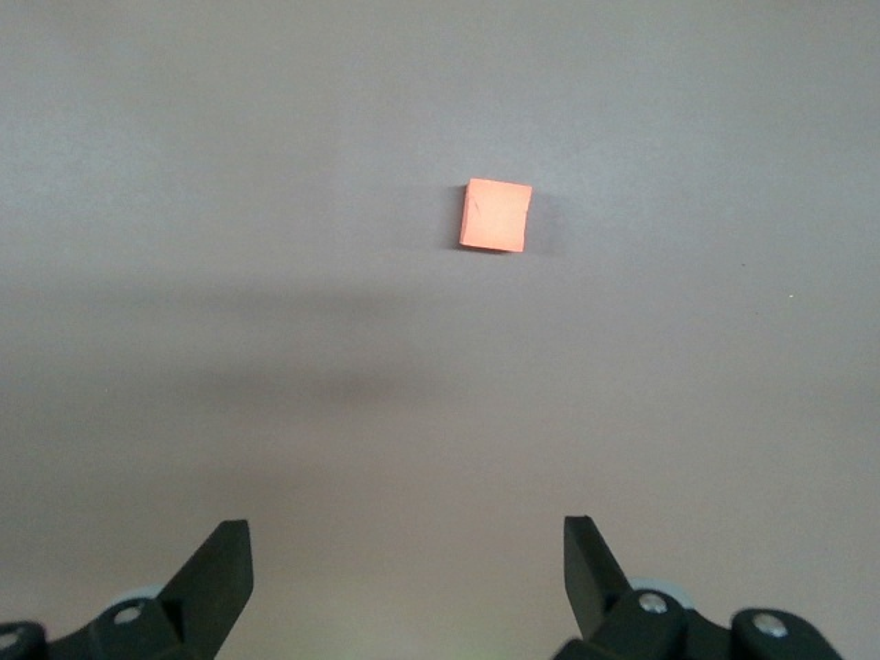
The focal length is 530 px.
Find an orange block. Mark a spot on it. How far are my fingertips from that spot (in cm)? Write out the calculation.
Where the fingertips would meet: at (408, 525), depth ≈ 16.4 cm
Orange block: at (497, 205), depth ≈ 51.6 cm
Ahead = object depth − fingertip depth = 51.6 − 16.4 = 35.2 cm
Right of the fingertips ≈ 6.3 cm
Down from the fingertips ≈ -18.2 cm
Total distance = √(ahead² + right² + down²) = √(35.2² + 6.3² + (-18.2)²) = 40.1 cm
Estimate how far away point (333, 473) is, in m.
0.62
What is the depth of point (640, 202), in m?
0.56
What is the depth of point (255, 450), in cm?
61.1
